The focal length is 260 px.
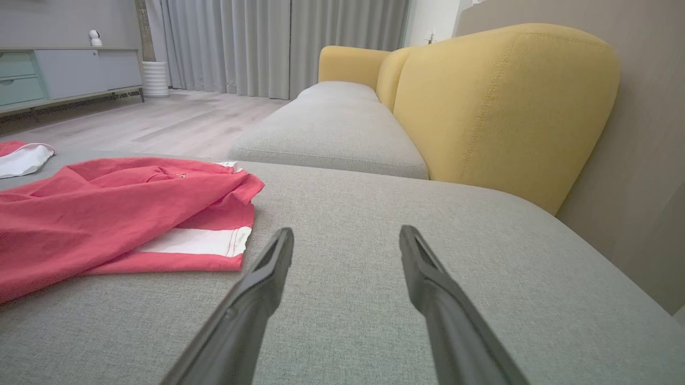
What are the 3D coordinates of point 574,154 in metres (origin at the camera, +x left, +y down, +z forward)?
(-0.525, -0.134, 0.581)

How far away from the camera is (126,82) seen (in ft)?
8.063

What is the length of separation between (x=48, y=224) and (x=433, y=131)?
2.672 feet

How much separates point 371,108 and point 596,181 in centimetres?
91.0

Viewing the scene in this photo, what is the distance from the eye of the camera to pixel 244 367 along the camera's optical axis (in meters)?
0.066

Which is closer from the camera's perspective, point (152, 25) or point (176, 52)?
point (152, 25)

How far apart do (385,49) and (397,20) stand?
34.7 cm

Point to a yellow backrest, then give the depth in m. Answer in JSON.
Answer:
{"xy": [503, 107], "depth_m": 0.548}

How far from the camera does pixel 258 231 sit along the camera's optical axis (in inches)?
11.24

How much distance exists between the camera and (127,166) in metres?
0.321

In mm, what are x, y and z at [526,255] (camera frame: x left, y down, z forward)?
(-221, 50, 312)

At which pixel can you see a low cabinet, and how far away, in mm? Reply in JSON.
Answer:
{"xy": [70, 70], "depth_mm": 1881}

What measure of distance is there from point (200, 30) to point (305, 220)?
4.186m

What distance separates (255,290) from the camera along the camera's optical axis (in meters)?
0.079

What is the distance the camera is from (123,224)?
24.3cm

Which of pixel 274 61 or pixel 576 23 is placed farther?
pixel 274 61

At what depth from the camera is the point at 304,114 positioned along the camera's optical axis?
0.970 meters

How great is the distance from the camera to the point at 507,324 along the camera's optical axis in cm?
22.4

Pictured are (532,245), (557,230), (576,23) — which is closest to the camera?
(532,245)
